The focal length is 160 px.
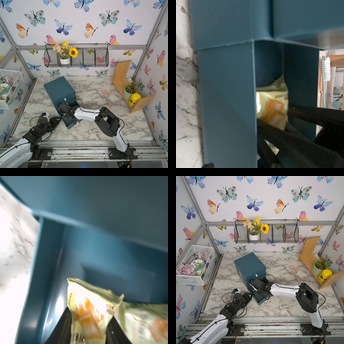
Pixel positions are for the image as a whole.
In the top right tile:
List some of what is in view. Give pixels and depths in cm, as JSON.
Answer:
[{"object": "pale yellow cookie packet", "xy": [273, 107], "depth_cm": 15.8}]

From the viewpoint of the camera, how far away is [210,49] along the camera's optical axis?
113 mm

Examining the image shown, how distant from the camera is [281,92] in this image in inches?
6.79

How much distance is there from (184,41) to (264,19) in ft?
0.25

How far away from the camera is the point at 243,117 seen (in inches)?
4.21

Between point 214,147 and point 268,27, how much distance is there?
0.317 ft

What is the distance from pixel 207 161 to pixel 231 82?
75 mm

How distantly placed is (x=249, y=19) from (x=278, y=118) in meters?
0.10

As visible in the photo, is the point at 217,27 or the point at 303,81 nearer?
the point at 217,27

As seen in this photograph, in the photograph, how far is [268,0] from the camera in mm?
87

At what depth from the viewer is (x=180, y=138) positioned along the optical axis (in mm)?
125

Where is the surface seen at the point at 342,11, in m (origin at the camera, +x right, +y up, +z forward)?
(0.033, 0.028, 0.068)

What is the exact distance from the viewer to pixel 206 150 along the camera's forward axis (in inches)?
5.26

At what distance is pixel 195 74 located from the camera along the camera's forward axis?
0.14 m

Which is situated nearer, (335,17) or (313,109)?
(335,17)

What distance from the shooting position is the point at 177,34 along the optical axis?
12.0cm

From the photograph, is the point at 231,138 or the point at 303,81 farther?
the point at 303,81

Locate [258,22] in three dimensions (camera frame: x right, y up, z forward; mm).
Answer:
(-1, 32, 88)
